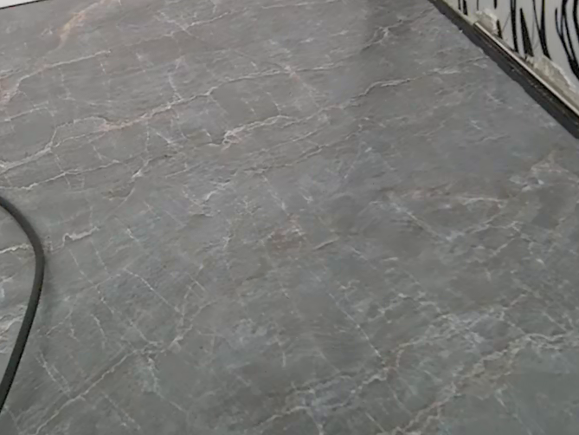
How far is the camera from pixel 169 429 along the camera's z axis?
197 millimetres

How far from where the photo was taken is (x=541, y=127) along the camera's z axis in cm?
30.8

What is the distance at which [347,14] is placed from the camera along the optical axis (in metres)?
0.378

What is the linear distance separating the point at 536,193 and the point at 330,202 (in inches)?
3.44

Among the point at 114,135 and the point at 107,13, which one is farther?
the point at 107,13

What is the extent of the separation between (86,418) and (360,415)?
0.093 m

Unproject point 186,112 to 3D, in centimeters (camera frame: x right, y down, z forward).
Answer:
(-5.8, -5.4, 30.9)

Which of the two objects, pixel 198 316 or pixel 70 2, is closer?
pixel 198 316

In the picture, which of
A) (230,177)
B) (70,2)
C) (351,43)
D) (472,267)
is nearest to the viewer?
(472,267)

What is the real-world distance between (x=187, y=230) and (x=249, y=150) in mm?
57

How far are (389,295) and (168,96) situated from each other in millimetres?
160

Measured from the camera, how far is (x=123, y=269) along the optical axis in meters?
0.238

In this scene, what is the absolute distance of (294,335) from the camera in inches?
8.82

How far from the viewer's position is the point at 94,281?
234 mm

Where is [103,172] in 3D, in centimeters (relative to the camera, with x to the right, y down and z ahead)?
(-9.3, -2.1, 27.6)

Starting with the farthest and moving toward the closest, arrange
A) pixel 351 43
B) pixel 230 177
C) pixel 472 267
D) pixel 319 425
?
1. pixel 351 43
2. pixel 230 177
3. pixel 472 267
4. pixel 319 425

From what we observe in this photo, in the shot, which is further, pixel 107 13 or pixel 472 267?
pixel 107 13

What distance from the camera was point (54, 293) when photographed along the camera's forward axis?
0.748 feet

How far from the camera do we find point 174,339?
0.720 feet

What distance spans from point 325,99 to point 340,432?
17.2cm

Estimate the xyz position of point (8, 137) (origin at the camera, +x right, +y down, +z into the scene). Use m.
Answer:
(-0.153, -0.040, 0.290)

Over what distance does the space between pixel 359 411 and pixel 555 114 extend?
0.605ft

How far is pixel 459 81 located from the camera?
331 mm
